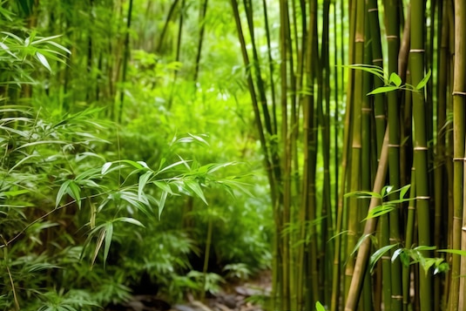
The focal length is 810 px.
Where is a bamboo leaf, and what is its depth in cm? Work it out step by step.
Position in the image: (107, 240)
Opposite edges: (104, 266), (110, 222)
Apparent span = sqrt((110 - 104)^2 + (266 - 222)^2) = 44 px
Actual span: about 13.6 cm
Distance = focal length * actual span / apparent span = 810 * 13.6 / 44 = 250.4 cm
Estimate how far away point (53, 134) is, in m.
2.875
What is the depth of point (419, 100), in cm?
269.4
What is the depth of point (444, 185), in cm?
314.9
